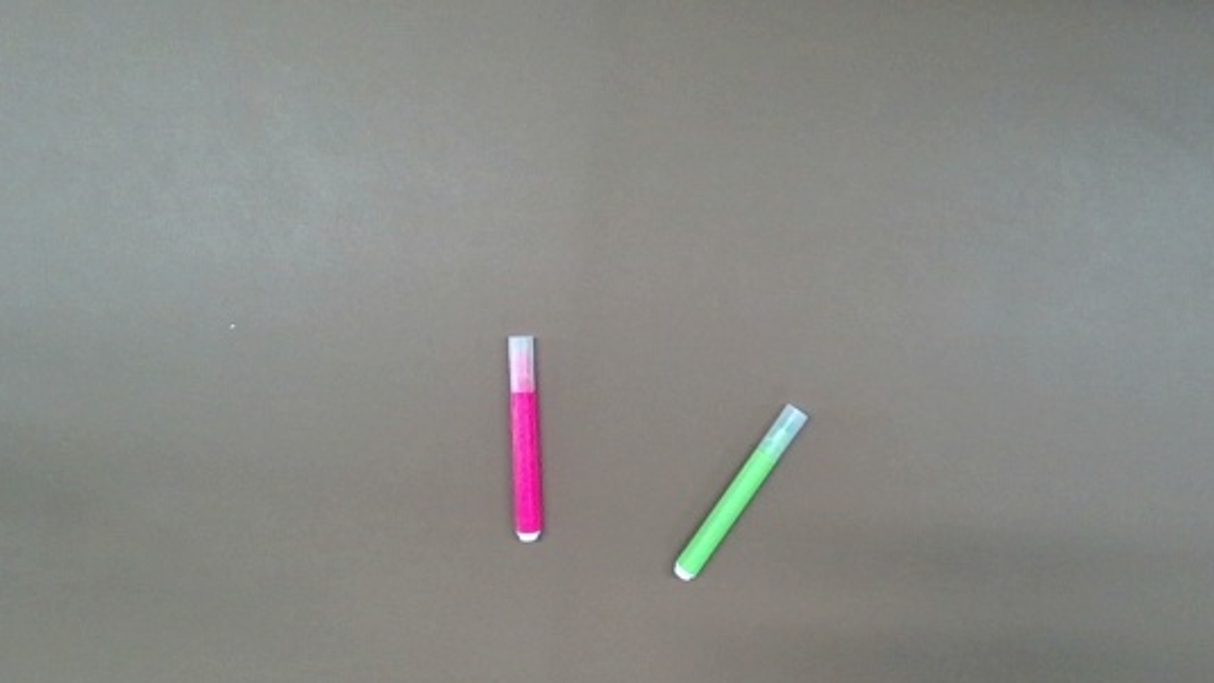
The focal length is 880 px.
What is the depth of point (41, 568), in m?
0.60
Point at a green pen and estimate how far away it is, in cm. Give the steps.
Location: (788, 425)
Edge pixels: (679, 578), (798, 409)
Apparent size = √((798 - 679)² + (578 - 409)²) = 207 px
Real size ≈ 13.3 cm
Distance = focal length · real size / apparent size = 880 · 13.3 / 207 = 56.5 cm
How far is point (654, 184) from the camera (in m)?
0.55
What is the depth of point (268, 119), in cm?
54.8
